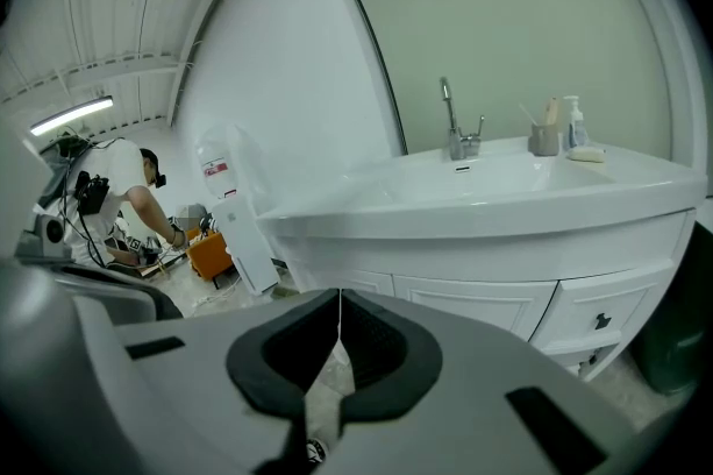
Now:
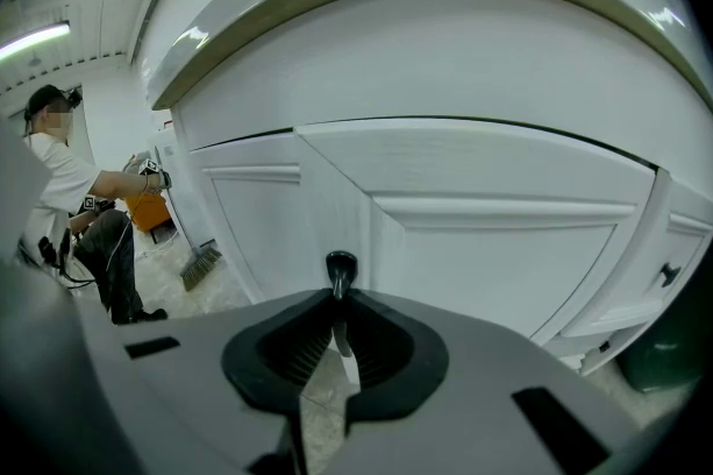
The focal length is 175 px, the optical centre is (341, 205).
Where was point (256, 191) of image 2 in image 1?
[347, 287]
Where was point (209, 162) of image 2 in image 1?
[313, 268]
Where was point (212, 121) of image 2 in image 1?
[317, 253]
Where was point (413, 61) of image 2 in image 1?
[420, 262]
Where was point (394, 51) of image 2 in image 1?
[414, 259]
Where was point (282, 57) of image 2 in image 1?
[365, 247]
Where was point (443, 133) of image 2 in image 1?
[432, 284]
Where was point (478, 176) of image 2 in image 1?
[446, 297]
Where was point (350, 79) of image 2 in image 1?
[397, 263]
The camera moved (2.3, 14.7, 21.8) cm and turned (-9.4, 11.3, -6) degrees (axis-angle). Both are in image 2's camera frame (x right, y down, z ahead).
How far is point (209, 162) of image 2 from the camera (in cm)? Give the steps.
Match in image 1: (313, 268)
Lens distortion: too large to triangulate
Estimated depth ≈ 22.9 cm
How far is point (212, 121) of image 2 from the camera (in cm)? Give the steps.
Match in image 1: (317, 253)
Lens distortion: too large to triangulate
Estimated depth ≈ 18.7 cm
